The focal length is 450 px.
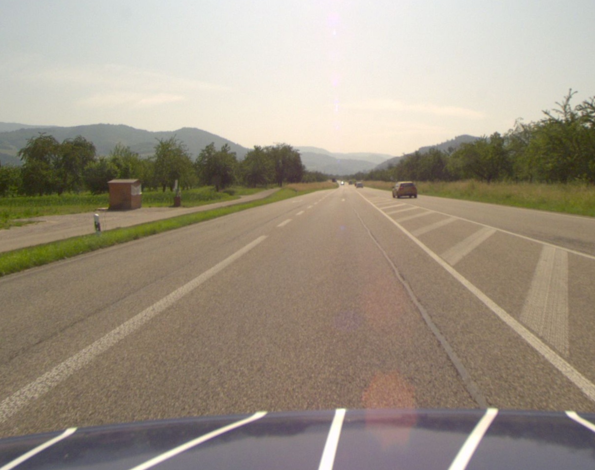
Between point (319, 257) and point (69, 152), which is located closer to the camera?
point (319, 257)

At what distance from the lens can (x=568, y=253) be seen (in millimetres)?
9073

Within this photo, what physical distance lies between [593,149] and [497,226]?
2437 cm

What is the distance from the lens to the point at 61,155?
7576 centimetres

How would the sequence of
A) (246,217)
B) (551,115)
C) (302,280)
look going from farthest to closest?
(551,115) → (246,217) → (302,280)

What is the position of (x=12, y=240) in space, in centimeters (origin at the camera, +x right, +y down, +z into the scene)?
(-1187, 10, 2046)

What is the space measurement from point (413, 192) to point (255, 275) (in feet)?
97.8

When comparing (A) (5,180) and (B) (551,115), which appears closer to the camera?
(B) (551,115)

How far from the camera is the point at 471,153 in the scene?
183 feet

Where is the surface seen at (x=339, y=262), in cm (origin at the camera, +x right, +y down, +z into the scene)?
(92, 54, 932)

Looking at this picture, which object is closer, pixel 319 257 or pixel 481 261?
pixel 481 261

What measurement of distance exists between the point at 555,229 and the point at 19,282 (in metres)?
13.6

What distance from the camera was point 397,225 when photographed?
15877 mm

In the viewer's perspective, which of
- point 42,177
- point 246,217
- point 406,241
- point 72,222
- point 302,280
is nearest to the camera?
point 302,280

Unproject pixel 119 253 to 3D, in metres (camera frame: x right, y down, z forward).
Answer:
(-4.60, 0.41, 12.53)

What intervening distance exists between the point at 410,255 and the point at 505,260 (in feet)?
6.35

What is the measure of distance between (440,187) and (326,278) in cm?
4565

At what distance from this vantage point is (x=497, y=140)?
54.9 meters

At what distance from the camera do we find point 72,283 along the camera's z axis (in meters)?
8.74

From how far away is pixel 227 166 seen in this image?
7281 centimetres

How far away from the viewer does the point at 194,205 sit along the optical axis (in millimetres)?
43177

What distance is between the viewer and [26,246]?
17927 millimetres

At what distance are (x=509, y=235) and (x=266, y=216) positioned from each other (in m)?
12.9
